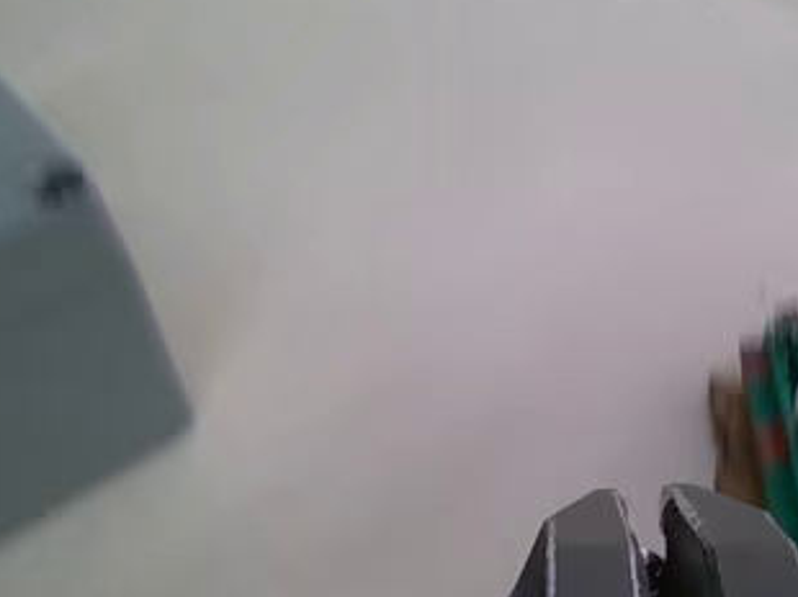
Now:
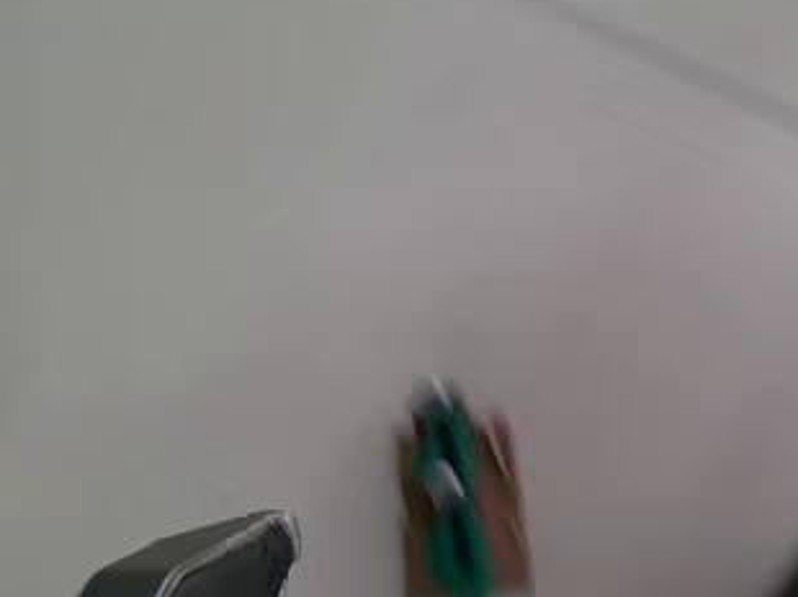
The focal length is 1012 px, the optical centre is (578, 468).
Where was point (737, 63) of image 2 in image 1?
out of view
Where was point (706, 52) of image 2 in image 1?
out of view
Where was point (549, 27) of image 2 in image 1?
out of view
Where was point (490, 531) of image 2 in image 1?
out of view
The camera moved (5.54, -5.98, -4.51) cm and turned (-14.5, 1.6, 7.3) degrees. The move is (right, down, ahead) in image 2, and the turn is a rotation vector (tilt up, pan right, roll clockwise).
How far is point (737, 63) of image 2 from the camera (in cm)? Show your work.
Same point in image 1: out of view, so can't triangulate
Depth ≈ 26.9 cm
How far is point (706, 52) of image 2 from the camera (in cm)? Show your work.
Same point in image 1: out of view, so can't triangulate
Depth ≈ 27.0 cm
